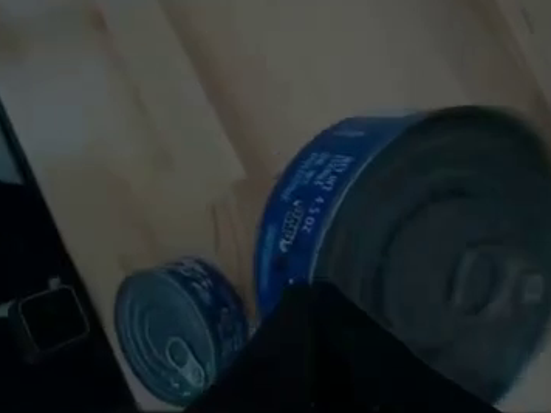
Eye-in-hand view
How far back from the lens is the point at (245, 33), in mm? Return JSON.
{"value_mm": 261}

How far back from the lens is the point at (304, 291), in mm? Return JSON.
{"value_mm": 97}

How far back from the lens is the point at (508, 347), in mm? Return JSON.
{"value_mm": 130}

